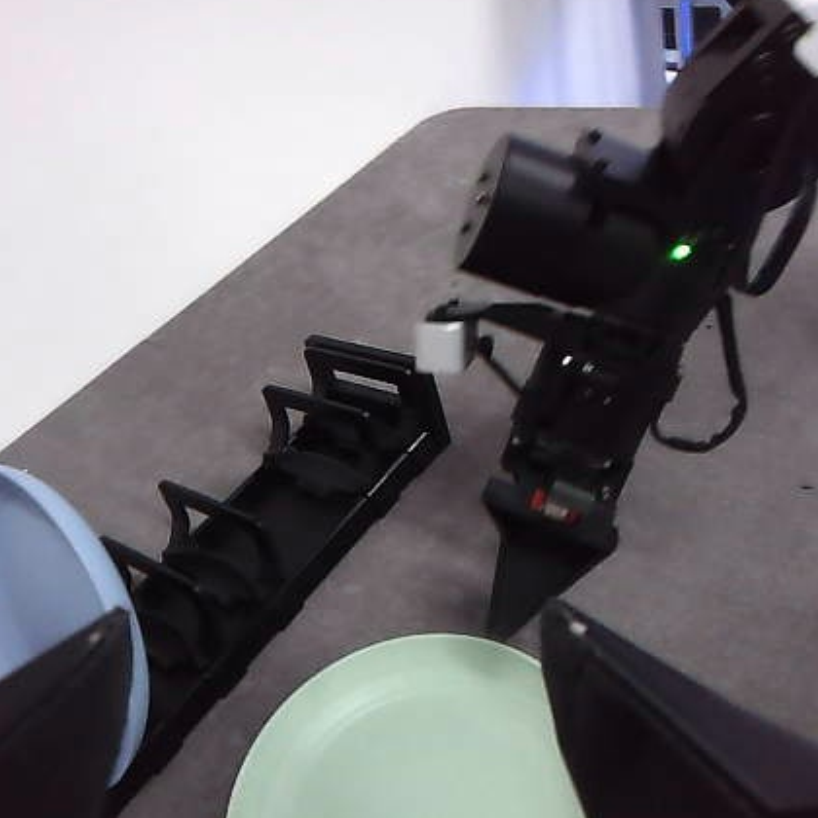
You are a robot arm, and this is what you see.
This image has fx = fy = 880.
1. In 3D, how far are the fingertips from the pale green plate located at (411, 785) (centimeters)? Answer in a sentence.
The gap from the gripper tips to the pale green plate located at (411, 785) is around 36.9 cm.
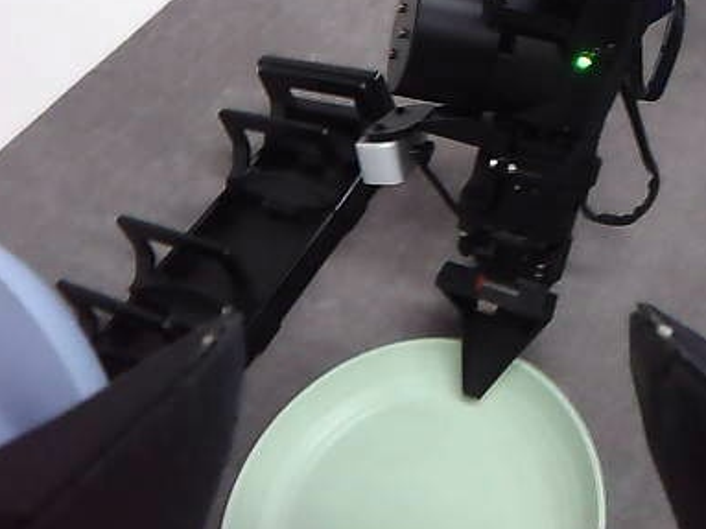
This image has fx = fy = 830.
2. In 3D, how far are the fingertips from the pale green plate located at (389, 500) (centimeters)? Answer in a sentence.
The gap from the gripper tips to the pale green plate located at (389, 500) is around 35.4 cm.
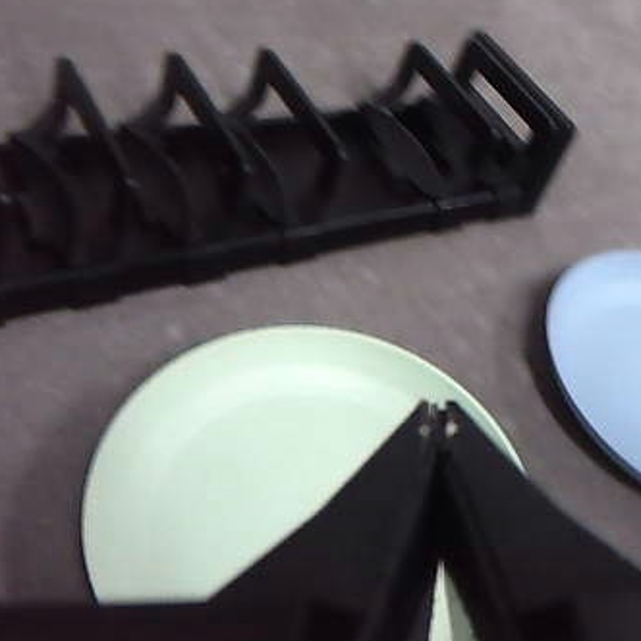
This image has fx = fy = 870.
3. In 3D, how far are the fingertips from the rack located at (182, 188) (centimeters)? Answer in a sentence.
The gap from the gripper tips to the rack located at (182, 188) is around 38.8 cm.
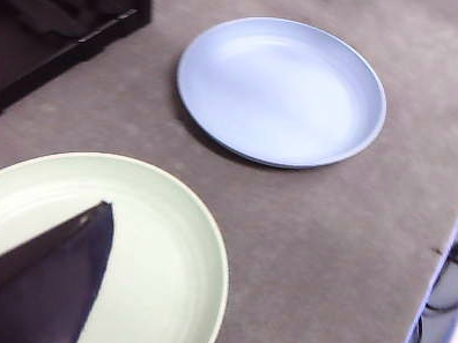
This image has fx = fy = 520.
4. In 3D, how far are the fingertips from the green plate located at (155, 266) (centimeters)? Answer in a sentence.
The gap from the gripper tips to the green plate located at (155, 266) is around 26.8 cm.
